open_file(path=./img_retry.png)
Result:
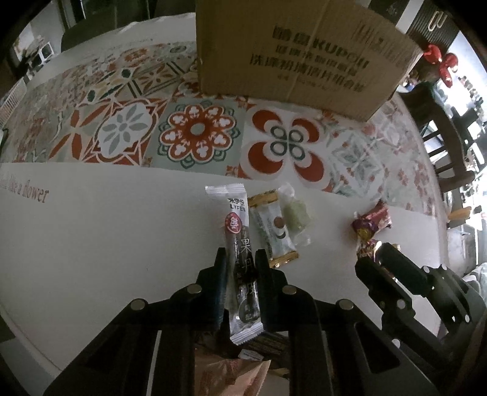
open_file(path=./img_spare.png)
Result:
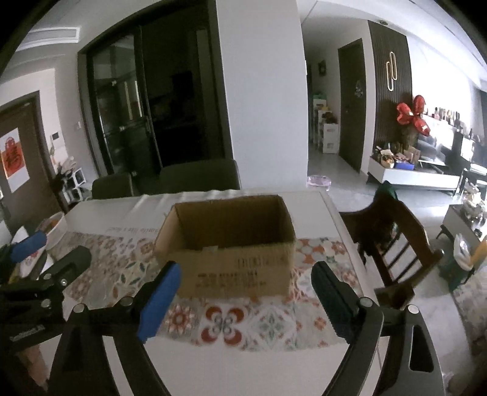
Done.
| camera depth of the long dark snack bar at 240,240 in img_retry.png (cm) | 11.7 |
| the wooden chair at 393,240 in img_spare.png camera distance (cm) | 45.2 |
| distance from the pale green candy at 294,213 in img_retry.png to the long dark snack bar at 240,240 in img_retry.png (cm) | 5.1 |
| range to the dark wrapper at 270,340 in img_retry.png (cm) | 10.9 |
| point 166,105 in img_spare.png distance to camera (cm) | 135.4 |
